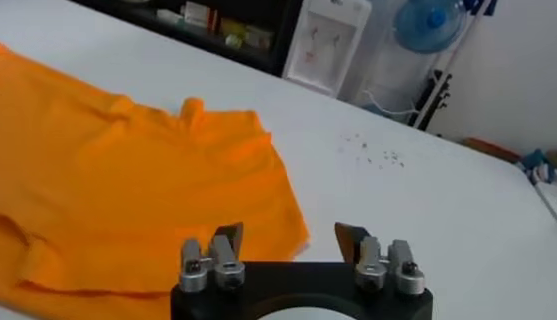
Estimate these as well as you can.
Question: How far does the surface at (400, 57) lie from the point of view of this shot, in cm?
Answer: Maybe 184.2 centimetres.

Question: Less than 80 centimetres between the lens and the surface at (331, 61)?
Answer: No.

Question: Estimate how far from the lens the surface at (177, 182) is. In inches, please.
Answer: 15.1 inches.

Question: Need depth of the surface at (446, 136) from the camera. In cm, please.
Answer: About 201.5 centimetres from the camera.

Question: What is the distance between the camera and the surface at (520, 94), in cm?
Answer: I'd say 179.1 centimetres.

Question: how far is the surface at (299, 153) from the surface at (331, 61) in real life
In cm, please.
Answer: It comes to 120.7 centimetres.

